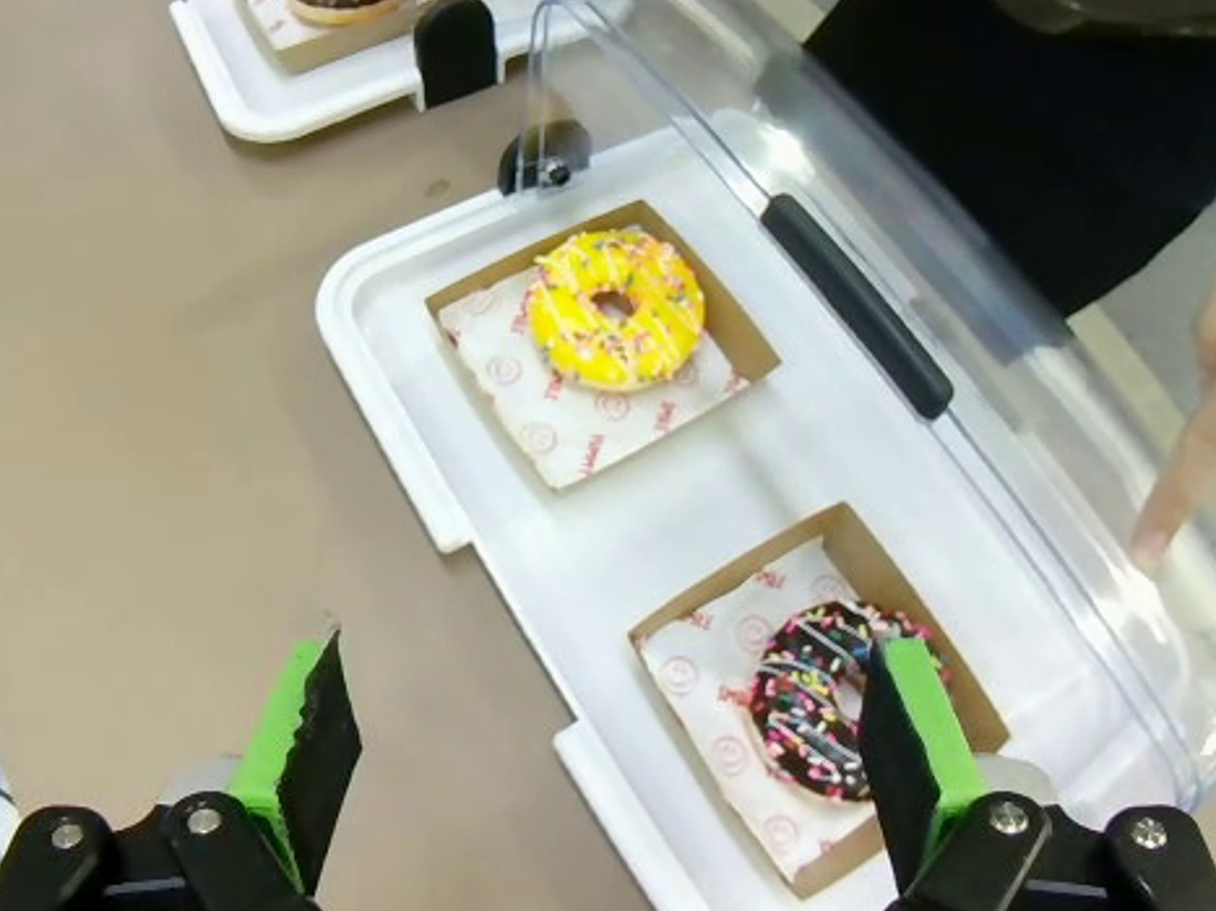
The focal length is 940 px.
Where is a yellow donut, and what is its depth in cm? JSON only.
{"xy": [613, 352], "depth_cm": 48.5}
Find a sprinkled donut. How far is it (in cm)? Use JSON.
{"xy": [821, 652], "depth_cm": 40.4}
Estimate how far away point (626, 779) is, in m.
0.403
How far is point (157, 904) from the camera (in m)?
0.092
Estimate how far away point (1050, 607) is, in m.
0.462
